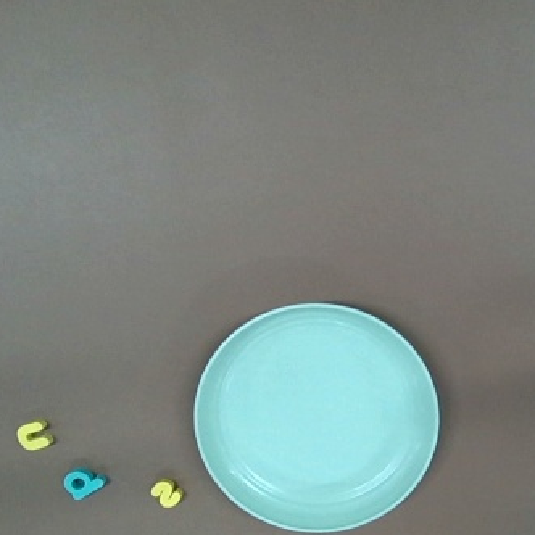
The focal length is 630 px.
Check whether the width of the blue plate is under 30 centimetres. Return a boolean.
True
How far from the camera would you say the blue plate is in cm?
52.3 centimetres
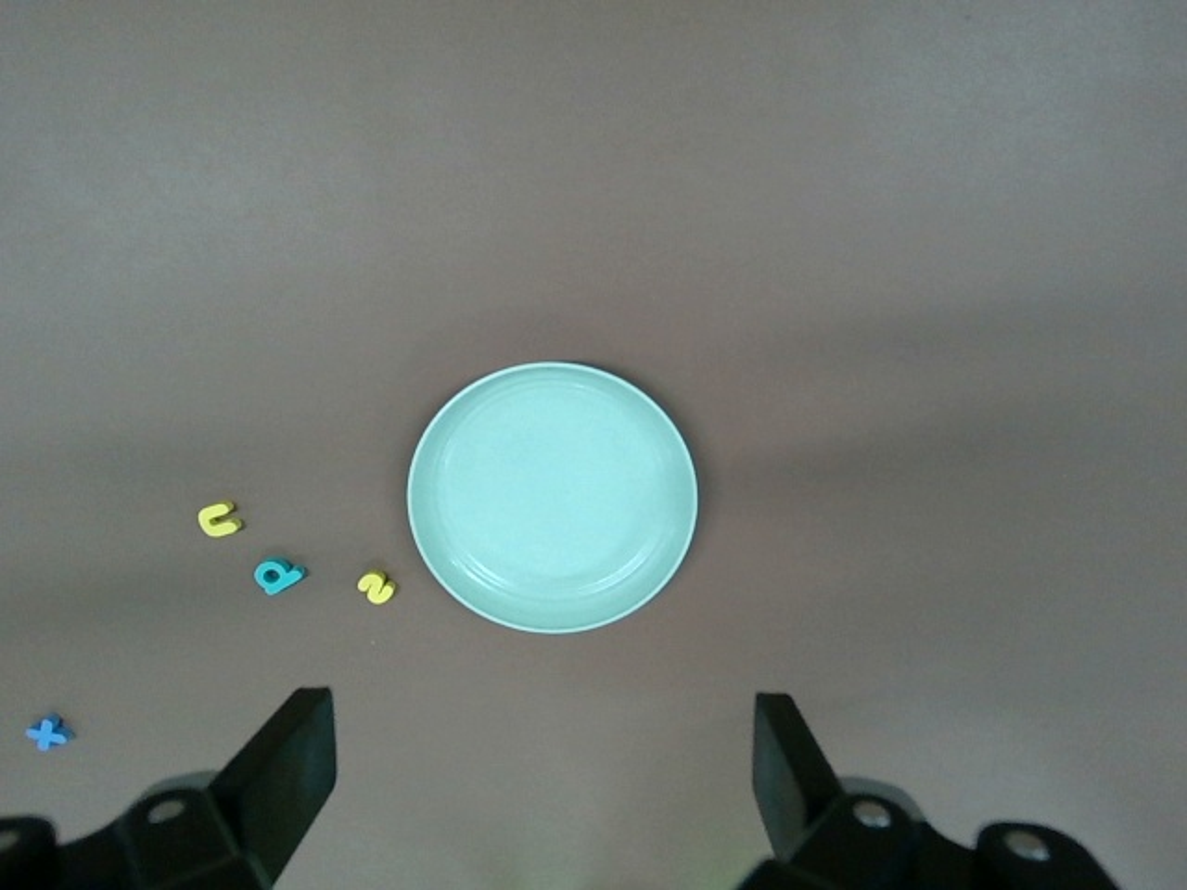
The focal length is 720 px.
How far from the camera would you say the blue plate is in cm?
51.0 centimetres
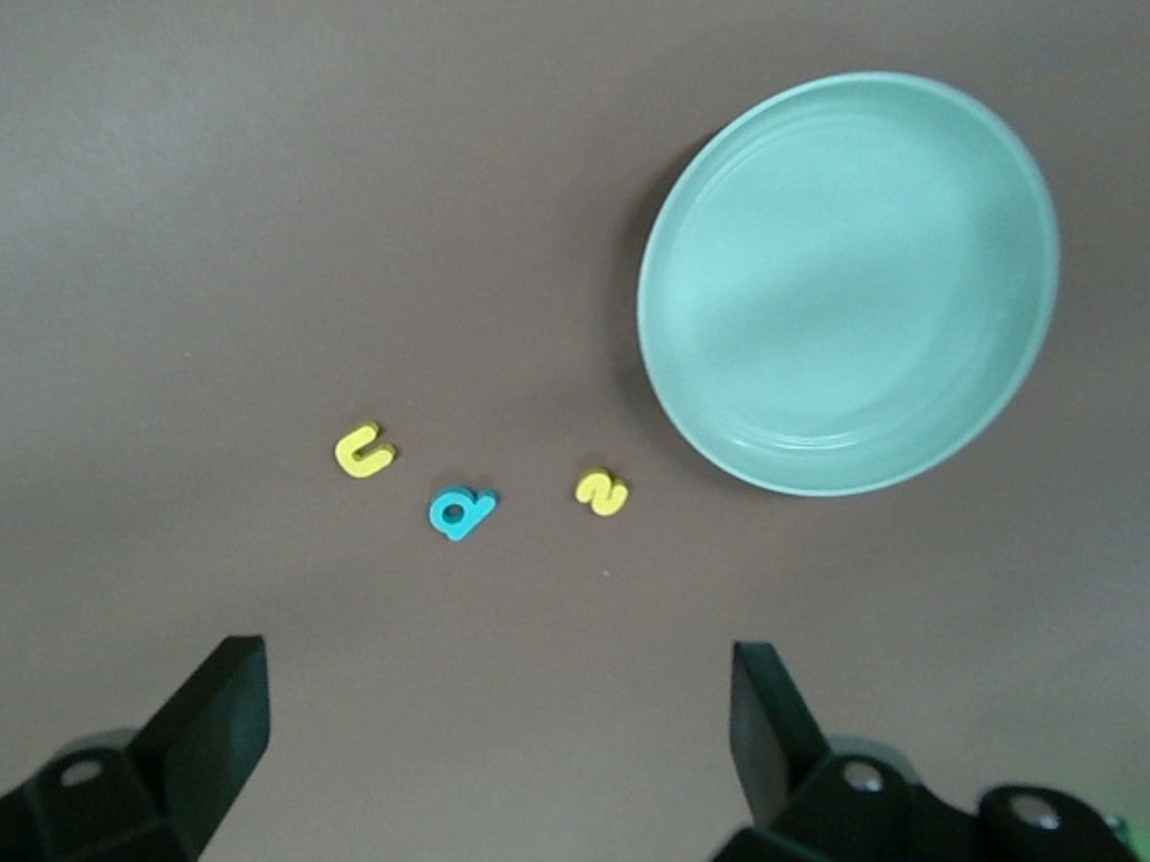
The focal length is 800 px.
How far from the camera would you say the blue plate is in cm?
38.7 centimetres
